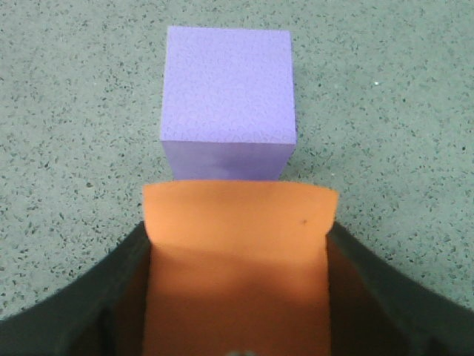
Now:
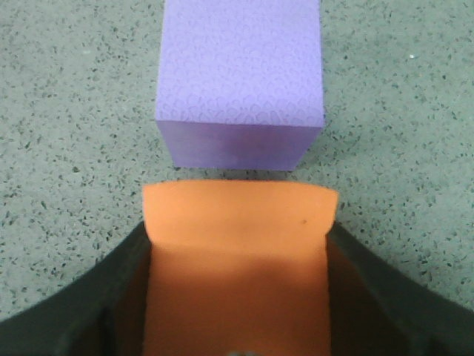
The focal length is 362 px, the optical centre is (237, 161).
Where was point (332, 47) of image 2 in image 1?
[308, 77]
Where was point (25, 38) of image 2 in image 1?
[43, 72]
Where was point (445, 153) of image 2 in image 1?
[406, 165]
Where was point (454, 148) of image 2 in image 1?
[413, 161]
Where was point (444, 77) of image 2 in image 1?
[404, 100]
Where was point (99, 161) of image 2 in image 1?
[109, 177]
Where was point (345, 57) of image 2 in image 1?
[319, 85]
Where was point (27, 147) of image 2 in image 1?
[46, 166]
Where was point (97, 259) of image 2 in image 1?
hidden
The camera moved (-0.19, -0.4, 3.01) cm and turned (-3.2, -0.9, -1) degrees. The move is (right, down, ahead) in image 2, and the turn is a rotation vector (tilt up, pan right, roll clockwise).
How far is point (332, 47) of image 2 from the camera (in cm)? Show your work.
Match in image 1: (308, 77)
Lens distortion: small
Corrected for the turn = (308, 77) rotated by (3.2, 0.9, 1) degrees = (317, 56)
Parallax in x = 317 - 332 = -15 px
Pixels from centre = 317 - 237 = 80 px
Depth = (focal length · move right - pixels from centre · move ahead) / parallax = (362 · (-0.19) - 80 · 3.01) / (-15) = (-68.78 - 240.8) / (-15) = -309.58 / (-15) = 20.6 cm
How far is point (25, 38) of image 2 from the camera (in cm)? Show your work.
Match in image 1: (43, 72)
Lens distortion: small
Corrected for the turn = (43, 72) rotated by (3.2, 0.9, 1) degrees = (49, 48)
Parallax in x = 49 - 25 = 24 px
Pixels from centre = 49 - 237 = -188 px
Depth = (focal length · move right - pixels from centre · move ahead) / parallax = (362 · (-0.19) - (-188) · 3.01) / 24 = (-68.78 - (-565.88)) / 24 = 497.1 / 24 = 20.7 cm
